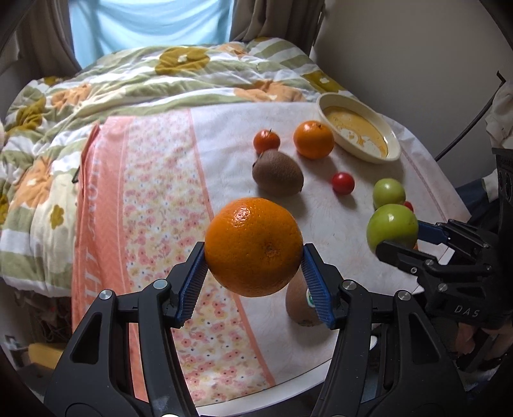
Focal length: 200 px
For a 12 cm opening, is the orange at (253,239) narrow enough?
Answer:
Yes
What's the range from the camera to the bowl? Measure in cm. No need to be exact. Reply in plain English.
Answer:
From where the picture was taken, the bowl is about 27 cm away.
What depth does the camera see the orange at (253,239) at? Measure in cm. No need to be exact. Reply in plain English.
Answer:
Looking through the camera, the orange at (253,239) is about 9 cm away.
